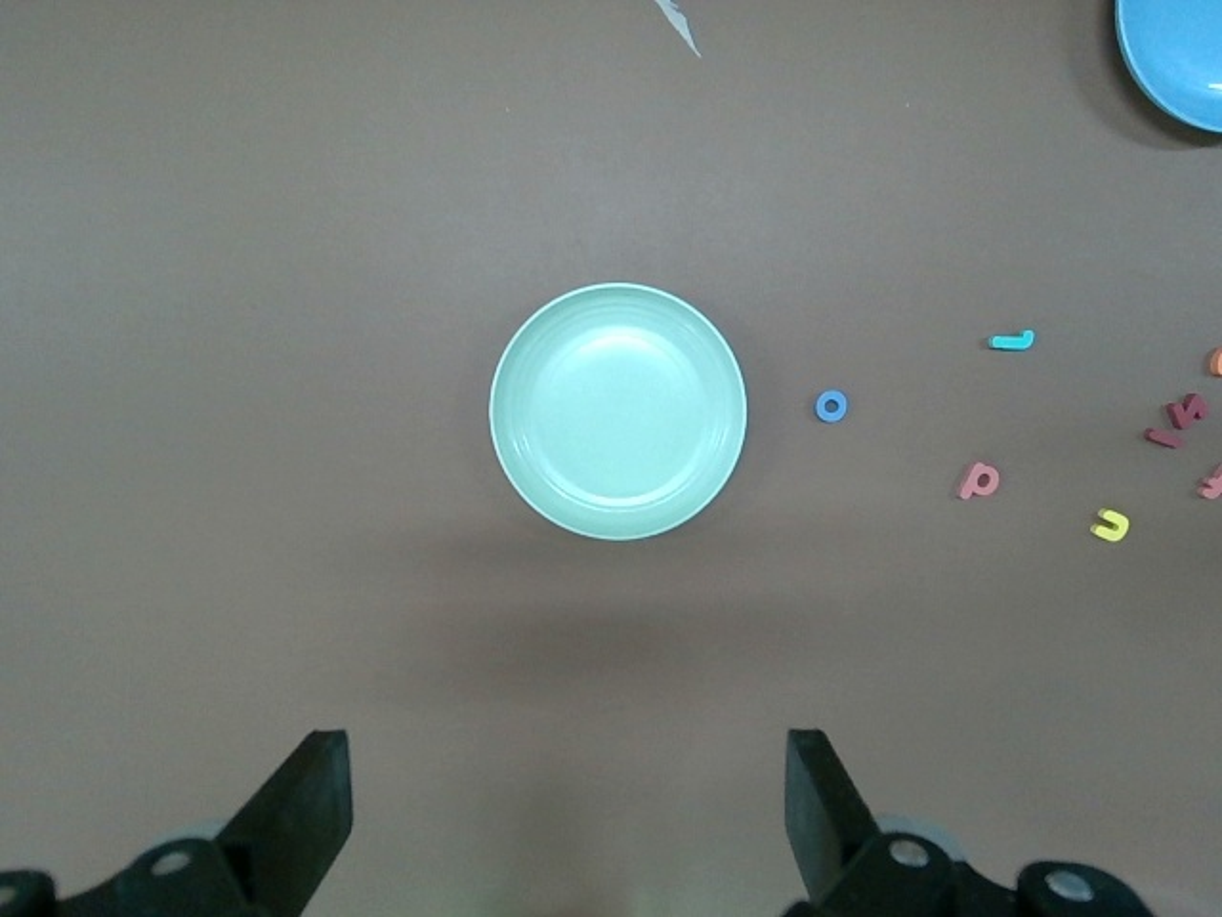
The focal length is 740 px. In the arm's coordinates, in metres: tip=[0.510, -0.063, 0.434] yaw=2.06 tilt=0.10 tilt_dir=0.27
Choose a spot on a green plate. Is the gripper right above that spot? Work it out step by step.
Green plate: at (617, 411)
Where the gripper would land: (615, 445)
Error right in the image ≈ 0.002 m
Error up in the image ≈ 0.026 m
Image right, in the arm's axes = (cos(yaw), sin(yaw)) = (cos(2.06), sin(2.06)) = (-0.470, 0.883)
Image up, in the arm's axes = (-sin(yaw), cos(yaw)) = (-0.883, -0.470)
Move = error right · image right + error up · image up = 0.002 · (-0.470, 0.883) + 0.026 · (-0.883, -0.470) = (-0.024, -0.010) m
New position = tip + move = (0.510, -0.063) + (-0.024, -0.010) = (0.486, -0.073) m
Distance to move = √((-0.024)² + (-0.010)²) = 0.026 m
Lined up (within 0.02 m)? 0.026 ≥ 0.02, so no
